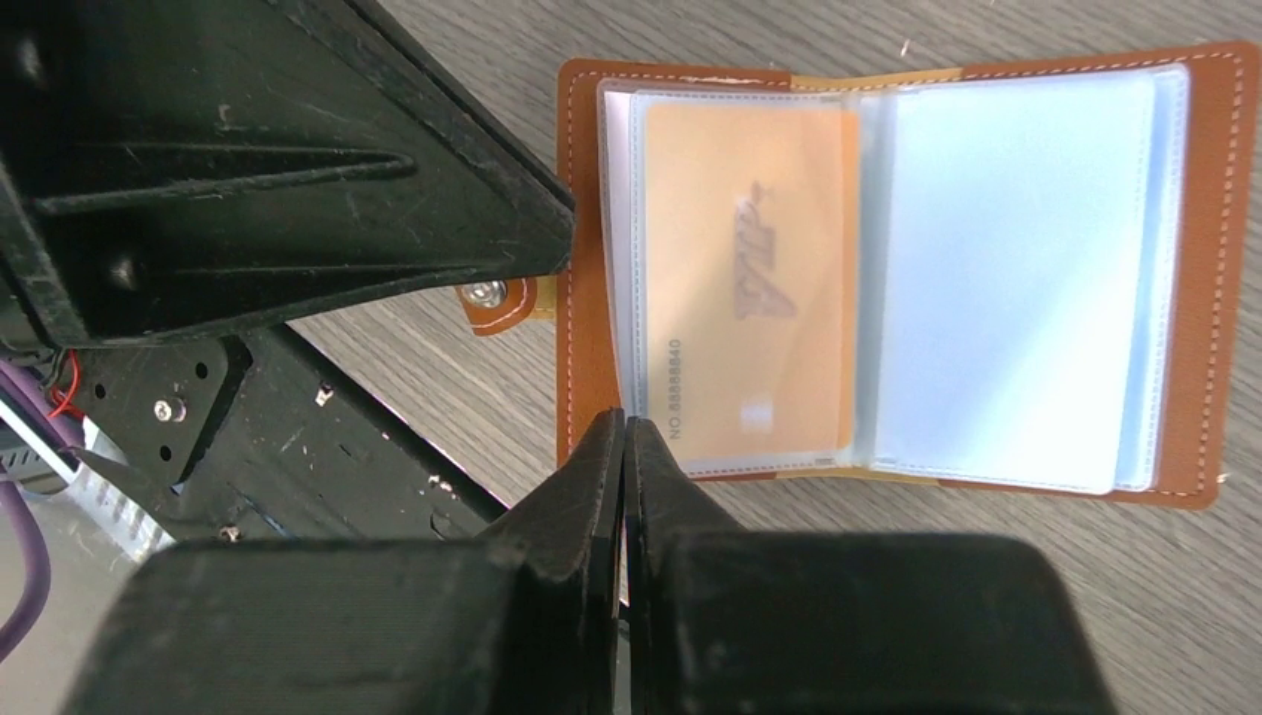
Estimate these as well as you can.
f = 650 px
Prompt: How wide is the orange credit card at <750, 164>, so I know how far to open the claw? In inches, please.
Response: 2.1

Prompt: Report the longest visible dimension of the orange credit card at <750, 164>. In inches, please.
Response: 3.5

